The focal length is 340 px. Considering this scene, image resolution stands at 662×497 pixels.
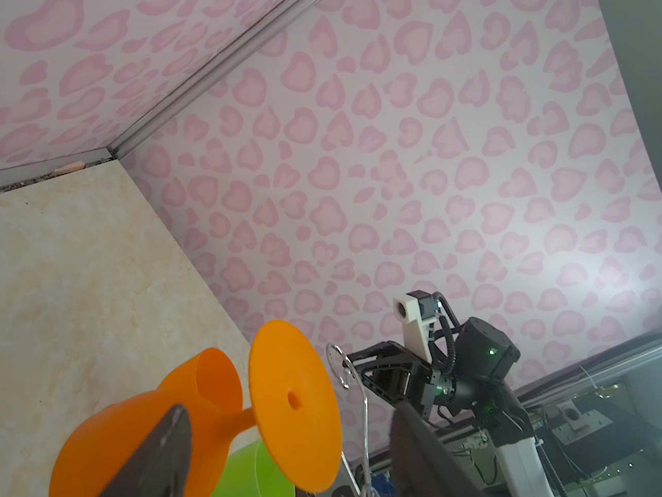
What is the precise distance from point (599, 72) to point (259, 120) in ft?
2.219

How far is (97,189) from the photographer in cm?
56.5

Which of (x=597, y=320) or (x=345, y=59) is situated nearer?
(x=345, y=59)

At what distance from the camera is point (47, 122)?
15.96 inches

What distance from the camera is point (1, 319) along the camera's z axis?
1.120 ft

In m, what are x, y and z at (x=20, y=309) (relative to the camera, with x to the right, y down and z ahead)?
(-0.367, 0.068, 0.365)

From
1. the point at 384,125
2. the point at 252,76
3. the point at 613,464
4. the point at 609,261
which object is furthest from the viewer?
the point at 609,261

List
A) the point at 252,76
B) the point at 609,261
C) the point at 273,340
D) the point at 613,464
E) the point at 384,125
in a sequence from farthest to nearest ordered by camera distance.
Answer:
the point at 609,261
the point at 613,464
the point at 384,125
the point at 252,76
the point at 273,340

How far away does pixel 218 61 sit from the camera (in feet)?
2.072

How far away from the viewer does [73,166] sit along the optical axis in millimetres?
543

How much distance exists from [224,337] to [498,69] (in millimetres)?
758

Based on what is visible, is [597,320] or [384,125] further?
[597,320]

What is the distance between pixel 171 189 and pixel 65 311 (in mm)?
389

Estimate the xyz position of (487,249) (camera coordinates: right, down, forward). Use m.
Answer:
(0.351, -0.001, 0.846)

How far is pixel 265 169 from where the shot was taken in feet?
2.444

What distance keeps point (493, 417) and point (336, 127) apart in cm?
54.4

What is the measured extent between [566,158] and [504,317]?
1.184 ft

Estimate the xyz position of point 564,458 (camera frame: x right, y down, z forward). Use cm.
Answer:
(48.1, 40.9, 81.9)

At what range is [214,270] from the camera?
32.38 inches

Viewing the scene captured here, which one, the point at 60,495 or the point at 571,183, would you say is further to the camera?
the point at 571,183

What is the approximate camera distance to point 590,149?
0.780 m

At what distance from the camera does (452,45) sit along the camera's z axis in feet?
2.238

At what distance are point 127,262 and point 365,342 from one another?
602 mm
